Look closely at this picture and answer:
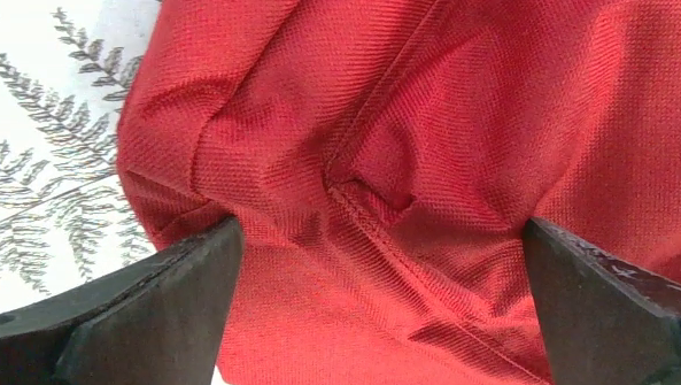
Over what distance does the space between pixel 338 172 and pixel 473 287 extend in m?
0.053

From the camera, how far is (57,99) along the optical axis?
0.153 m

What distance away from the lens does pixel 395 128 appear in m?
0.134

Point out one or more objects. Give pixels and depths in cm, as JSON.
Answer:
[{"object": "red fabric", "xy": [589, 58], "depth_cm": 12.0}]

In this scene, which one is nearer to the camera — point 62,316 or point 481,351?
point 62,316

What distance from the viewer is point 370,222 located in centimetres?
14.0

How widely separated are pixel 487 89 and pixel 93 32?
0.118 m

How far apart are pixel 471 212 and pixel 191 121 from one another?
78 millimetres

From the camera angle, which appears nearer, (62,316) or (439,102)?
(62,316)

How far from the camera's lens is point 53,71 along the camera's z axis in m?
0.150

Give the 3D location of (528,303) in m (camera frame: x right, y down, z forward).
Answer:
(0.058, 0.034, 0.148)

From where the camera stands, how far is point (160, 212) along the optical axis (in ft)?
0.462

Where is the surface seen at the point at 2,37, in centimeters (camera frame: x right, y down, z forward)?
(-9.3, -4.3, 14.3)

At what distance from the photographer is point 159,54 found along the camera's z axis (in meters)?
0.120

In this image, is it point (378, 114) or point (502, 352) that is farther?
point (502, 352)

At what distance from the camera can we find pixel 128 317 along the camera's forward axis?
3.48 inches

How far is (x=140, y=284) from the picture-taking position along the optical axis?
0.096 meters

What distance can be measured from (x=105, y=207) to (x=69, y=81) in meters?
0.041
